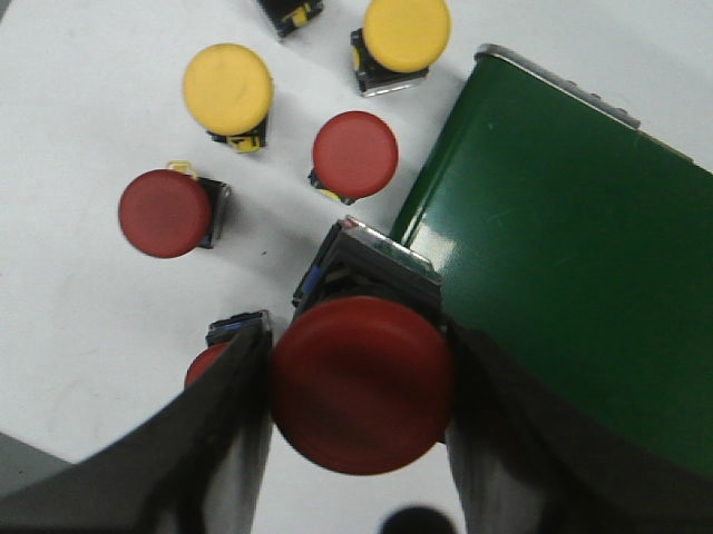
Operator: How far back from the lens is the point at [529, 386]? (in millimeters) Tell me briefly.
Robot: The distance from the camera to the point at [529, 386] is 93 mm.
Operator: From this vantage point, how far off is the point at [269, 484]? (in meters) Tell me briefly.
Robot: The point at [269, 484] sits 0.329 m from the camera.
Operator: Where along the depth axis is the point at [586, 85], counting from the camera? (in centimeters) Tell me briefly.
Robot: In camera coordinates, the point at [586, 85] has a depth of 32.1 cm.
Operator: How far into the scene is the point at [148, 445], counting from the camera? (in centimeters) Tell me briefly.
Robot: The point at [148, 445] lies at roughly 7.3 cm from the camera.
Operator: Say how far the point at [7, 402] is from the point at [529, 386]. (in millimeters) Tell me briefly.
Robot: As the crow flies, the point at [7, 402] to the point at [529, 386] is 323 mm.
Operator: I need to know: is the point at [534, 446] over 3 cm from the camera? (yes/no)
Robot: yes
